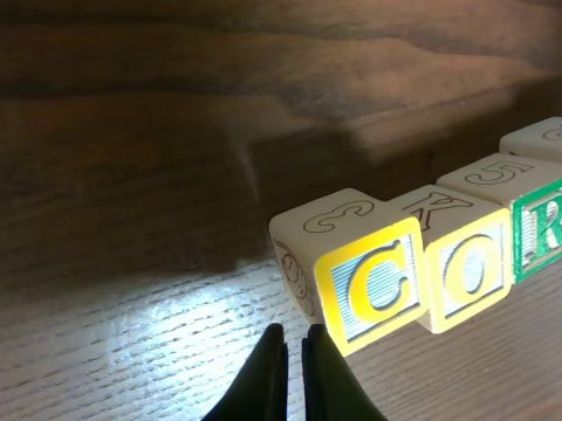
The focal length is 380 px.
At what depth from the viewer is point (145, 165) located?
9.4 cm

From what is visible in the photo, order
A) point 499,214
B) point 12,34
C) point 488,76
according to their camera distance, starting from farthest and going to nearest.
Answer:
point 488,76
point 499,214
point 12,34

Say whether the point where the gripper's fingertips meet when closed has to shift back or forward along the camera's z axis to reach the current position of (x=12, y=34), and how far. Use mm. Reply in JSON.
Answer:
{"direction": "back", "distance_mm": 17}

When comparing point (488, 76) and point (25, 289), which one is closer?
point (25, 289)

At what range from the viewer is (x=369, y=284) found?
0.089m

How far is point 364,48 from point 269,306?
8.1cm

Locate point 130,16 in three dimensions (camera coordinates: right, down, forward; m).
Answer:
(-0.033, -0.043, 0.084)

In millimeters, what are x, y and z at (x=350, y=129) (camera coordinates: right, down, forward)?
(20, -24, 111)

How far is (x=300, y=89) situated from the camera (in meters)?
0.102

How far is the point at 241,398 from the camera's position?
0.197 feet

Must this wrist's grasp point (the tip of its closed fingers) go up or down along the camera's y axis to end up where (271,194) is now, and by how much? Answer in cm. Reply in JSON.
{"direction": "up", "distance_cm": 3.8}

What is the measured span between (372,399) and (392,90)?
11.5 centimetres

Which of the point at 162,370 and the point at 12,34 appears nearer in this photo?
the point at 12,34

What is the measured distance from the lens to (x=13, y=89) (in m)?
0.081

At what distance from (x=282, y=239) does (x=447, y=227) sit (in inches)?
1.69

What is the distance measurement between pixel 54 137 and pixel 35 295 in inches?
1.52

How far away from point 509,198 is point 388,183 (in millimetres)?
35

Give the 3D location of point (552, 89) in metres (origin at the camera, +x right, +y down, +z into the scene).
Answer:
(0.100, -0.045, 0.136)

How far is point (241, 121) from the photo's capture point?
99 millimetres

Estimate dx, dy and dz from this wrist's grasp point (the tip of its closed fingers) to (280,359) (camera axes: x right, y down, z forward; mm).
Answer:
(-2, -2, -15)

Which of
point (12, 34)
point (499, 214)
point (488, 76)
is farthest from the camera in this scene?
point (488, 76)

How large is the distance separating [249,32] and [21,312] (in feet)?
0.289

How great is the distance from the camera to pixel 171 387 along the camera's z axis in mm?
113

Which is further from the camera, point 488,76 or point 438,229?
point 488,76

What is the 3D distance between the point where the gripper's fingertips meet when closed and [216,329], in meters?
0.028

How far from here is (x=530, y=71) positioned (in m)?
0.130

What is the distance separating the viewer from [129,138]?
91 millimetres
